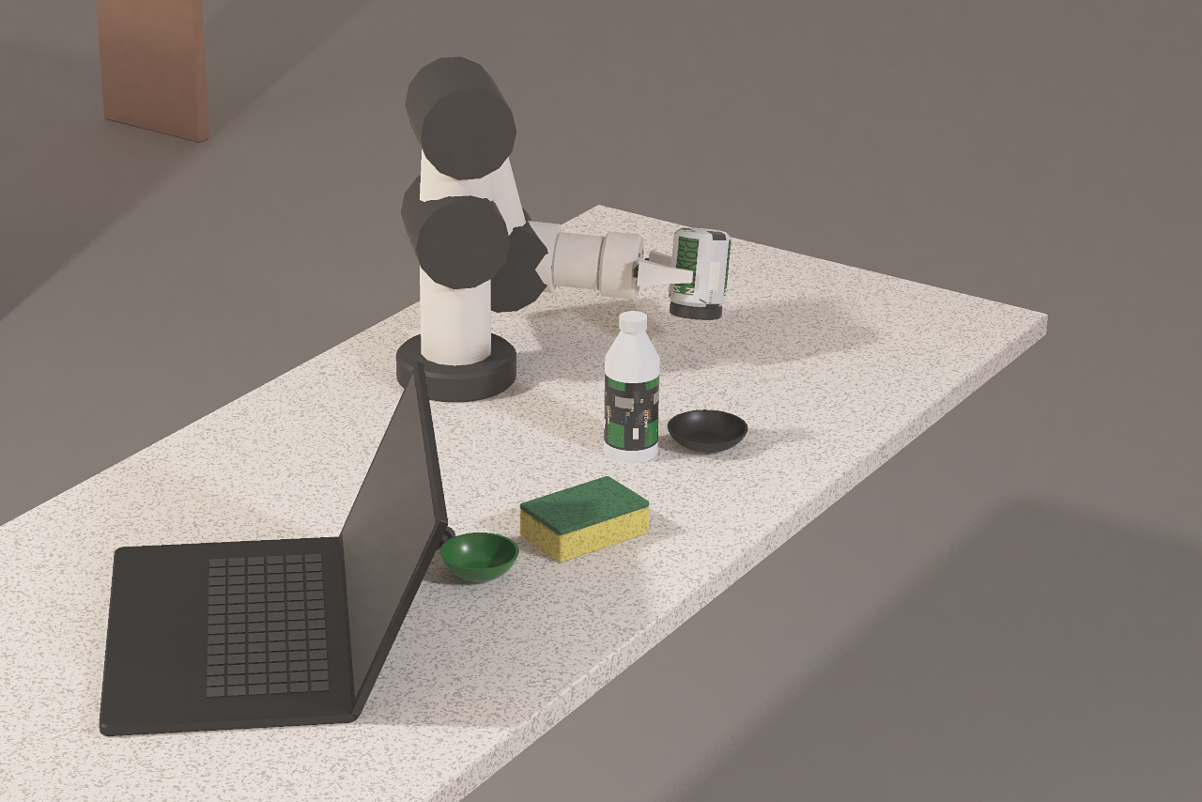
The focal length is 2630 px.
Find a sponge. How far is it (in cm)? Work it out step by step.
Pixel: (584, 518)
Opposite edges: (525, 537), (645, 499)
Size in the image = sqrt((645 - 525)^2 + (537 - 499)^2) = 126 px
Physical size: about 13.0 cm
Depth = focal length * physical size / size in the image = 2630 * 13.0 / 126 = 271.3 cm
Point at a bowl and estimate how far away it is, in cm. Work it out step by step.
Pixel: (707, 430)
Opposite edges: (669, 431), (747, 431)
Size in the image = 747 - 669 = 78 px
Physical size: about 8.6 cm
Depth = focal length * physical size / size in the image = 2630 * 8.6 / 78 = 290.0 cm
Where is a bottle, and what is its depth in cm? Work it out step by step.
Pixel: (631, 393)
Opposite edges: (630, 462), (633, 311)
Size in the image = sqrt((633 - 630)^2 + (462 - 311)^2) = 151 px
Physical size: about 16.9 cm
Depth = focal length * physical size / size in the image = 2630 * 16.9 / 151 = 294.4 cm
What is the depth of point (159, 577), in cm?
259.6
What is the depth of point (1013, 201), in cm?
555.9
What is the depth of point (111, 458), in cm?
440.2
